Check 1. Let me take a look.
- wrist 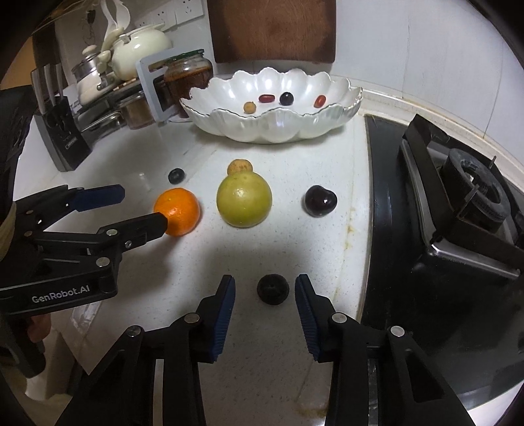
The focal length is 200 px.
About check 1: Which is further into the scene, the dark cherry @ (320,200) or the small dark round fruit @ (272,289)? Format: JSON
{"value": "dark cherry"}
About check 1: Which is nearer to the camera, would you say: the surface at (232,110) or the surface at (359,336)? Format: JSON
{"value": "surface at (359,336)"}
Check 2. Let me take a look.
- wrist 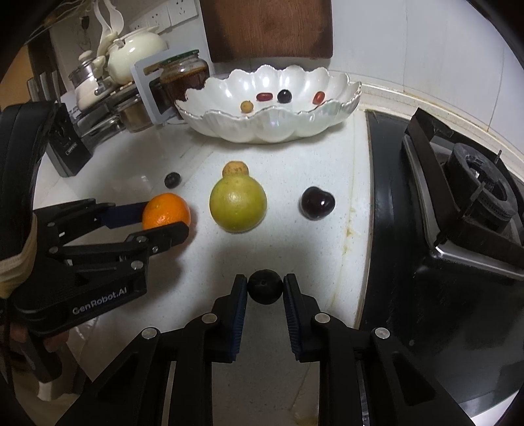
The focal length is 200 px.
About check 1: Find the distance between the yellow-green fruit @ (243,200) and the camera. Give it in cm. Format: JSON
{"value_cm": 15.4}
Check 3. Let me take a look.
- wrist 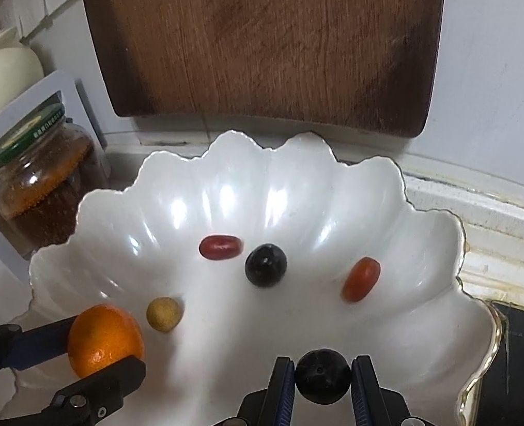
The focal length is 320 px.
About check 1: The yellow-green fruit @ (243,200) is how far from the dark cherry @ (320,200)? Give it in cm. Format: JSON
{"value_cm": 6.5}
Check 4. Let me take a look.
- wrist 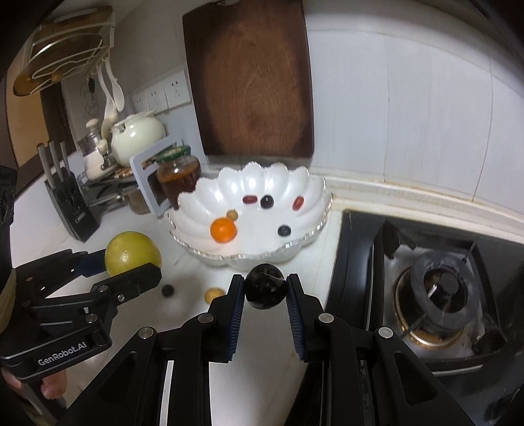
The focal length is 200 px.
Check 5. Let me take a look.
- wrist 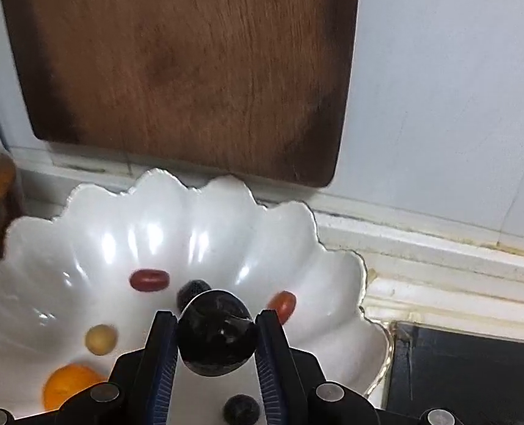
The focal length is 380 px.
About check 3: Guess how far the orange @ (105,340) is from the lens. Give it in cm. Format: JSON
{"value_cm": 13.2}
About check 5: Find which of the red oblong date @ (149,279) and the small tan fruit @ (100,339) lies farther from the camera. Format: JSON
{"value": "red oblong date"}
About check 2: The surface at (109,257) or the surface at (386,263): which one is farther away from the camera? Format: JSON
{"value": "surface at (386,263)"}
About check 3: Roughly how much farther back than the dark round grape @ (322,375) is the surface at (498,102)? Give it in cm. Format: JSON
{"value_cm": 4.8}
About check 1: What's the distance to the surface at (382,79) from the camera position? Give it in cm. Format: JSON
{"value_cm": 28.4}
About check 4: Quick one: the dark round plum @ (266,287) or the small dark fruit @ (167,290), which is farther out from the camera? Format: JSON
{"value": "small dark fruit"}
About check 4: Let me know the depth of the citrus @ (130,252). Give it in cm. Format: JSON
{"value_cm": 12.0}
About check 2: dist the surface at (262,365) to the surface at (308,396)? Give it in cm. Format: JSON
{"value_cm": 3.9}
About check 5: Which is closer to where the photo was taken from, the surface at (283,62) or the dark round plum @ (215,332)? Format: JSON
{"value": "dark round plum @ (215,332)"}
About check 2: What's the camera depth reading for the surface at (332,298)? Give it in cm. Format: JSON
{"value_cm": 13.1}
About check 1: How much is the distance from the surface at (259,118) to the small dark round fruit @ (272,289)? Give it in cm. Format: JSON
{"value_cm": 16.2}
